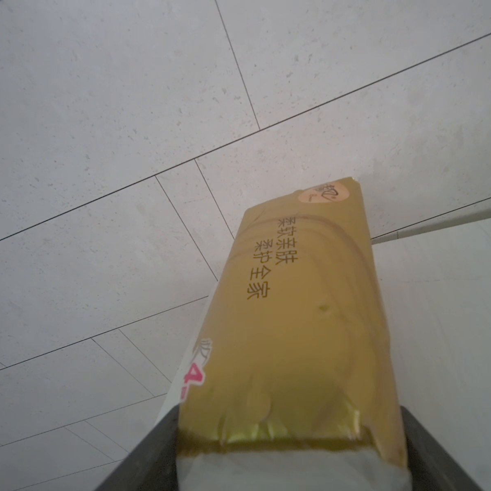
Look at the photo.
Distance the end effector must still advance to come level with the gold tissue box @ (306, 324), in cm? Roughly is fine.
1 cm
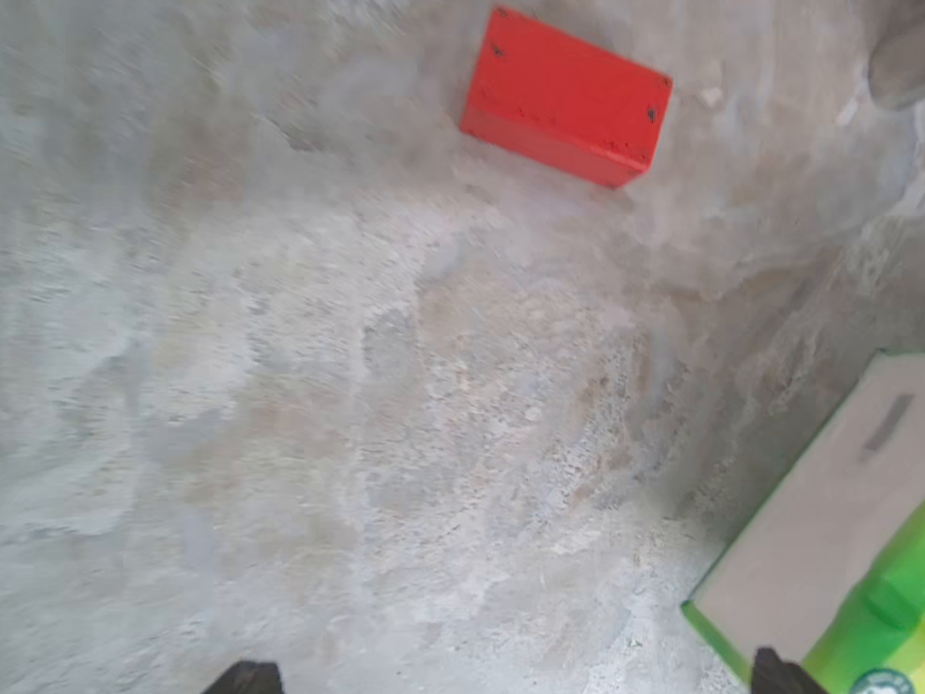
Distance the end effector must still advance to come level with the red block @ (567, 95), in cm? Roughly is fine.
13 cm
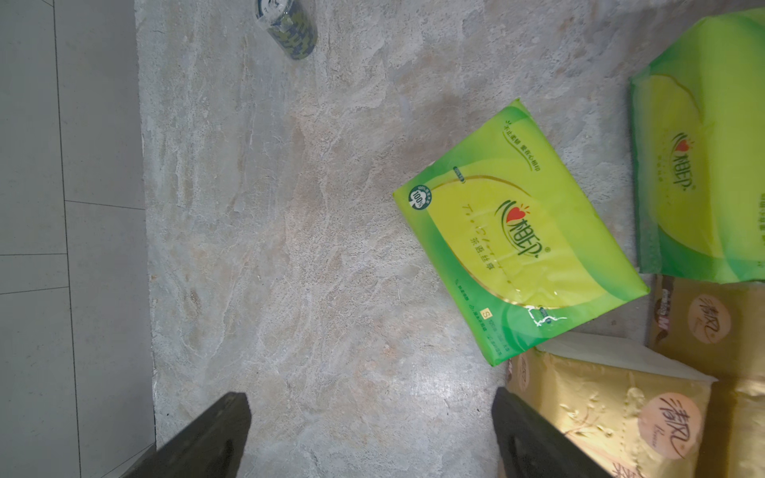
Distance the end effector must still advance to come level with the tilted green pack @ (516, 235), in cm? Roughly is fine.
8 cm
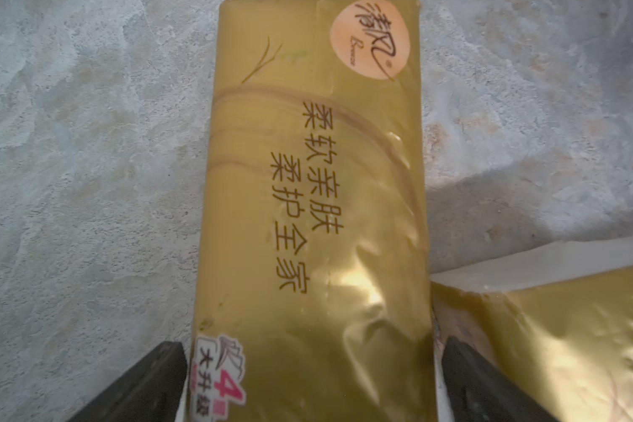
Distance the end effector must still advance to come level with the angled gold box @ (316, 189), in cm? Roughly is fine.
2 cm
